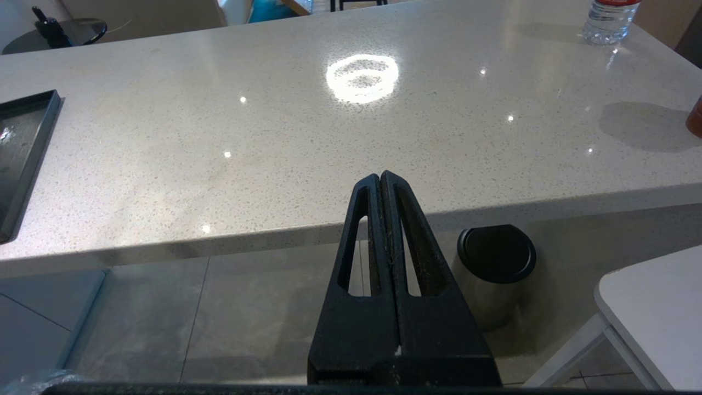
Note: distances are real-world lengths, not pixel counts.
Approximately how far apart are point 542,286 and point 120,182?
1.03 meters

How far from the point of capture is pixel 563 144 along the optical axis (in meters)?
0.45

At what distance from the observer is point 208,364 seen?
112.0cm

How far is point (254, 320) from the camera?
120.1 cm

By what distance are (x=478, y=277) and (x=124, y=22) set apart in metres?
2.36

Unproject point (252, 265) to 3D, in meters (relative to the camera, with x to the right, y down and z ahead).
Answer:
(-0.387, 0.247, 1.341)

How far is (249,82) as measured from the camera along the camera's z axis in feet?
2.06

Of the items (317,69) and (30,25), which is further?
(30,25)

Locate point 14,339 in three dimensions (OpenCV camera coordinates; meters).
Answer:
(-0.933, 0.381, 0.958)

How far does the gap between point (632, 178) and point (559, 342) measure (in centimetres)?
69.8

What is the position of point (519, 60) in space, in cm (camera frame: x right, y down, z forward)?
(27.7, -23.4, 58.1)

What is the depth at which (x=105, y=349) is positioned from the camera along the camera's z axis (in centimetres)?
117.7

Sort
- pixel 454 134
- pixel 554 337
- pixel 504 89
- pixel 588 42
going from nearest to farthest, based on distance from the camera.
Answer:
pixel 454 134
pixel 504 89
pixel 588 42
pixel 554 337

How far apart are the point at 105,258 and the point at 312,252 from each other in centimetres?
95.3

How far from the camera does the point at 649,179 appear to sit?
1.301 ft

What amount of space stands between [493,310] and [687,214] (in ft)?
1.88

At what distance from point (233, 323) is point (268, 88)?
0.89m

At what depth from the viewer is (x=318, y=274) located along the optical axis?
1290mm

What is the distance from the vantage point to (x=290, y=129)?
0.52 m

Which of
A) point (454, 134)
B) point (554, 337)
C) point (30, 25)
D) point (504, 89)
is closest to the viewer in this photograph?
point (454, 134)

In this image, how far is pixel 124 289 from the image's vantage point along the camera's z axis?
1318 mm

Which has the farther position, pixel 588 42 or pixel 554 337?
pixel 554 337

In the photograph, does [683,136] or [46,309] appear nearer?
[683,136]
